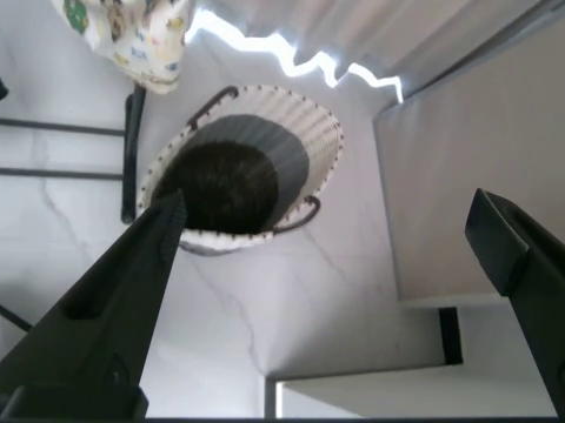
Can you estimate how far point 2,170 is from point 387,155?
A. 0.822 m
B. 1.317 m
B
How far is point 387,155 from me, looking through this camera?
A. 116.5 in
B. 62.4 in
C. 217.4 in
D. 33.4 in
B
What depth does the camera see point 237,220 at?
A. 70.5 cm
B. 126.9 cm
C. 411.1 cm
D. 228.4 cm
B
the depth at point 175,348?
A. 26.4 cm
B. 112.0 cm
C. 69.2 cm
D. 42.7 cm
B
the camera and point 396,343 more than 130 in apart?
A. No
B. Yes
A
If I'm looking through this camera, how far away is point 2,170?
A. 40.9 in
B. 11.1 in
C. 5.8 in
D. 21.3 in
A
